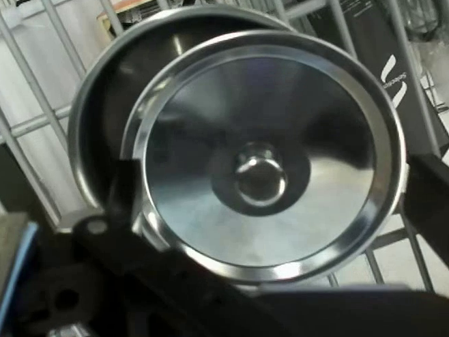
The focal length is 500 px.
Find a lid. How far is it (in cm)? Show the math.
Location: (255, 116)
Edges: (138, 98), (392, 211)
Apparent size = sqrt((392 - 138)^2 + (211 - 98)^2) = 278 px
Real size ≈ 8.8 cm
Distance = focal length * real size / apparent size = 500 * 8.8 / 278 = 15.8 cm
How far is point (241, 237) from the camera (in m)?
0.168
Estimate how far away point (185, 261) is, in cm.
9.5
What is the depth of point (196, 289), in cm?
8.7
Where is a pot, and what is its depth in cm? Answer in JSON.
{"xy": [101, 109], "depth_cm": 18.9}
